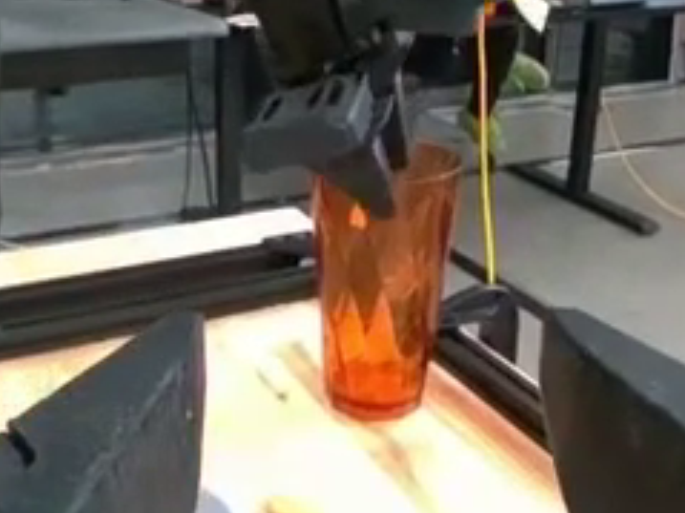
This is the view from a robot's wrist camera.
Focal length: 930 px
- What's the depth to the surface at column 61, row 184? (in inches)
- Roughly 137.9 inches.
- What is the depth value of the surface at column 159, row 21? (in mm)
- I'd estimate 1068 millimetres.
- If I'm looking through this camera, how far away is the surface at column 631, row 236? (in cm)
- I'd estimate 326.4 centimetres.
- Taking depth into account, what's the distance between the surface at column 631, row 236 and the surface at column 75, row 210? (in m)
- They're about 1.945 metres apart.
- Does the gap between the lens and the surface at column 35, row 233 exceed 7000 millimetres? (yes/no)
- no
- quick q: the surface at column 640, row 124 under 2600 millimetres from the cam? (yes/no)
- no
